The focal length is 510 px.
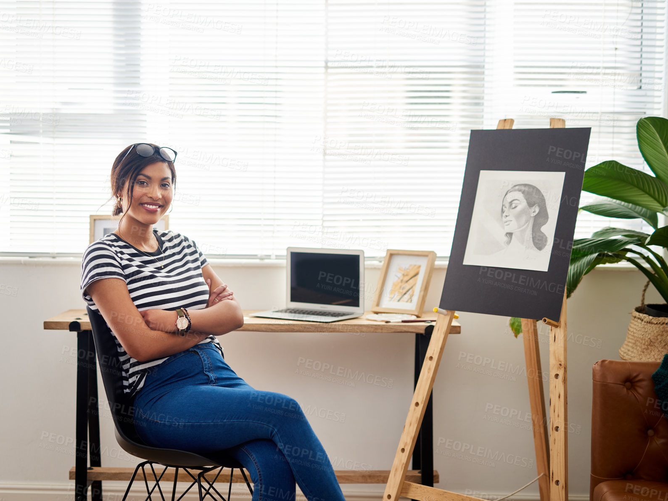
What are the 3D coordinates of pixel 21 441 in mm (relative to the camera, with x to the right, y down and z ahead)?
(-1369, 834, 2206)

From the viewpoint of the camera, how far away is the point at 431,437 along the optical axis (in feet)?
6.19

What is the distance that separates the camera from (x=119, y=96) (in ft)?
7.29

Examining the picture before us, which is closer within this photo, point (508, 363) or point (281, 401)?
point (281, 401)

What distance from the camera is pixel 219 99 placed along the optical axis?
223 centimetres

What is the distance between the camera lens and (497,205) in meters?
1.60

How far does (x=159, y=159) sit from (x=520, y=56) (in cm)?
161

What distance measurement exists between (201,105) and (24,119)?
30.3 inches

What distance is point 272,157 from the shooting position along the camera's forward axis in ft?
7.35

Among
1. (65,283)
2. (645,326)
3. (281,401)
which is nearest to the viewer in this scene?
(281,401)

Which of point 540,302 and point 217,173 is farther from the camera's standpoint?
point 217,173

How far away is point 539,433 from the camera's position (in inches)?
72.2

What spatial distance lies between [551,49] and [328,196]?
3.79 ft

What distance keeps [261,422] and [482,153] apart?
1.07 metres

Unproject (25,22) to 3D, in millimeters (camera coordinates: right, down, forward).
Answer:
(-1347, -992, 2199)

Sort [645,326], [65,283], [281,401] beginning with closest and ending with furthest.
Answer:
[281,401] < [645,326] < [65,283]

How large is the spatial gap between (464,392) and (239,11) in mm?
1931

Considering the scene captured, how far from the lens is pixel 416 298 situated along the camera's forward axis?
2051 millimetres

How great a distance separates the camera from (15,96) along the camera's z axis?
2200 millimetres

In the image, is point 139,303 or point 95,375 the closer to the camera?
point 139,303

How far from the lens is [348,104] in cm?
223

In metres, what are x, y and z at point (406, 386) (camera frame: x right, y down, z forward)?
(0.32, 0.60, 2.22)

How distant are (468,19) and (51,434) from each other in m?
2.57
